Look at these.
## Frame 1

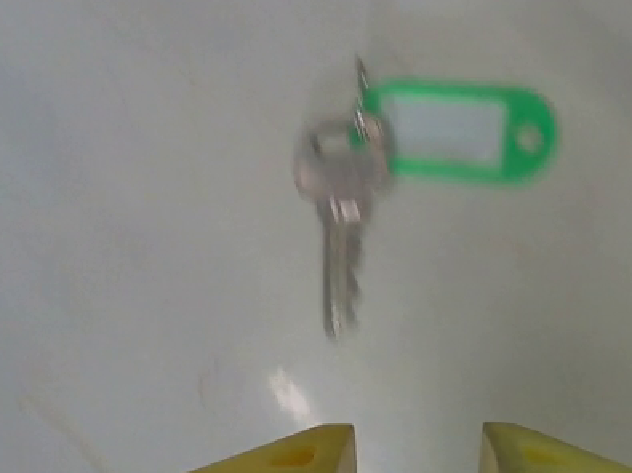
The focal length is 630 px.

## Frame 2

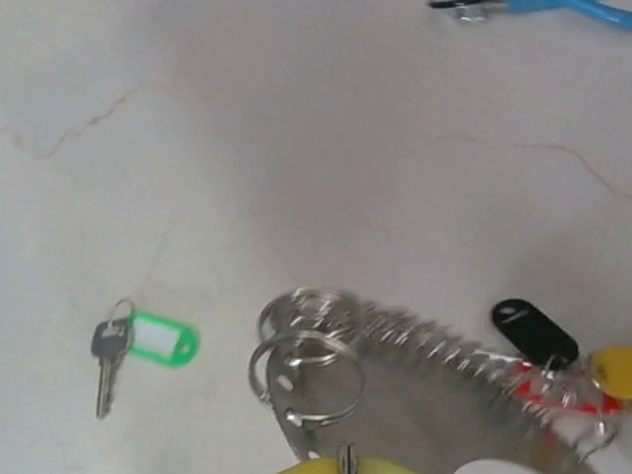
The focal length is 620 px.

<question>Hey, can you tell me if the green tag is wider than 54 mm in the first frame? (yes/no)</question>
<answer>No</answer>
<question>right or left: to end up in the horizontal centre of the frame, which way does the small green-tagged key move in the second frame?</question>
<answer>Right</answer>
